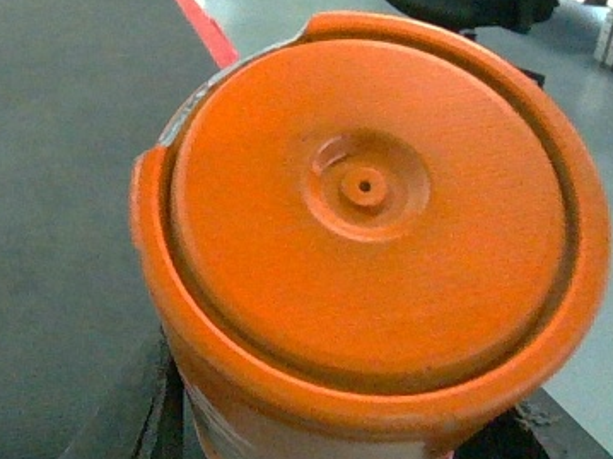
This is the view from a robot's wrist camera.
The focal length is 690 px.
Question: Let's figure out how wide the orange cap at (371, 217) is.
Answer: about 4.2 centimetres

